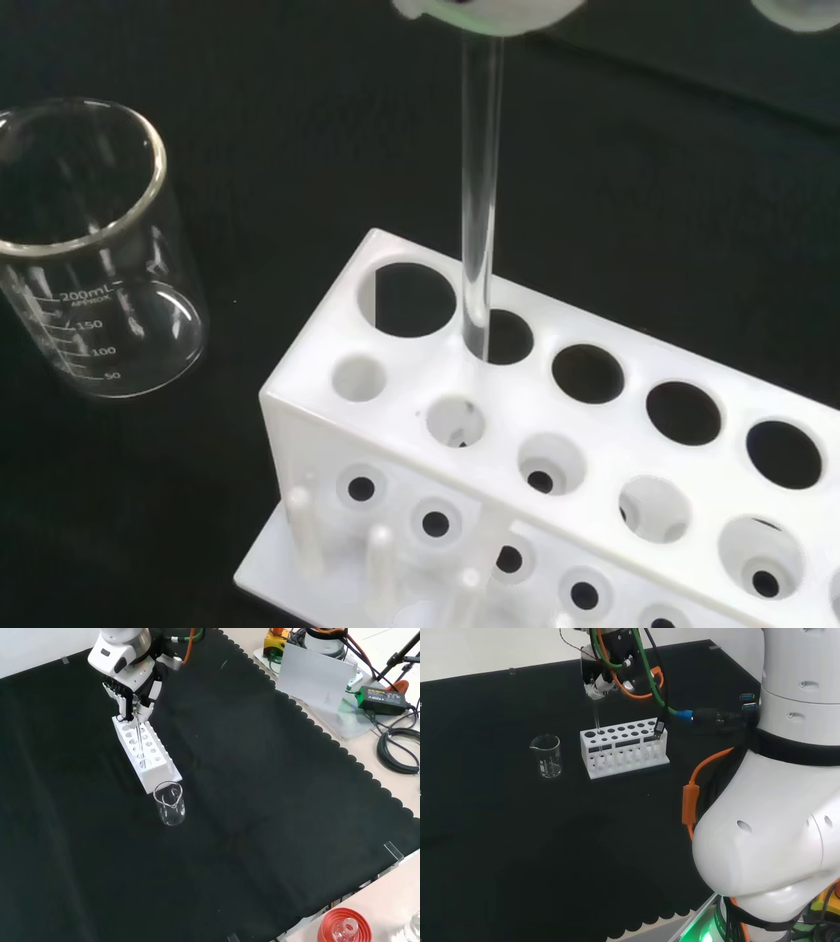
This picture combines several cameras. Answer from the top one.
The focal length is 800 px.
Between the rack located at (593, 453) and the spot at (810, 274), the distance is 21.8 centimetres.
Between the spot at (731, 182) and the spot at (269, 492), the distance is 27.7 centimetres.
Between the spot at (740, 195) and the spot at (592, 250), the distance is 8.9 centimetres.
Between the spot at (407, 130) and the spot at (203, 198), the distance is 11.2 centimetres.
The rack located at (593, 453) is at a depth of 22.0 centimetres.
